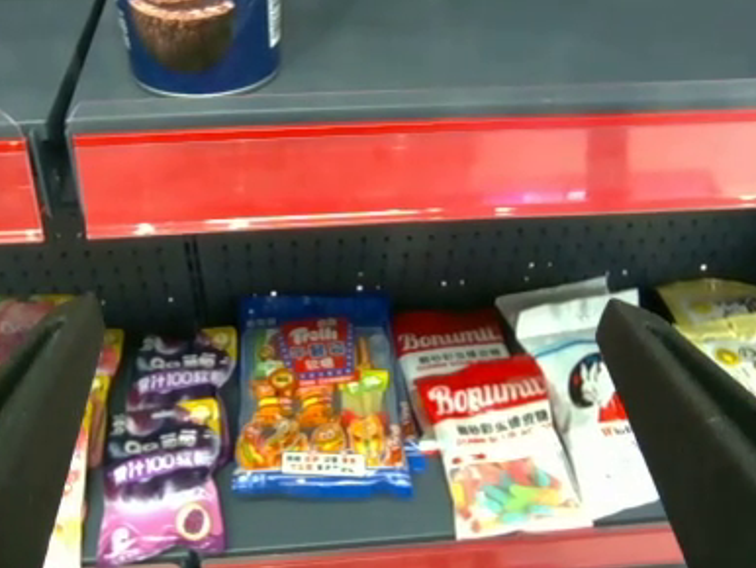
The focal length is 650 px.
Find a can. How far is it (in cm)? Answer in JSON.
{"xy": [200, 30], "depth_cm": 24.2}
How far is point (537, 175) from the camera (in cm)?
26.2
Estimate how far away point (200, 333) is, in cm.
69.0
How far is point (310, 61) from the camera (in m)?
0.280
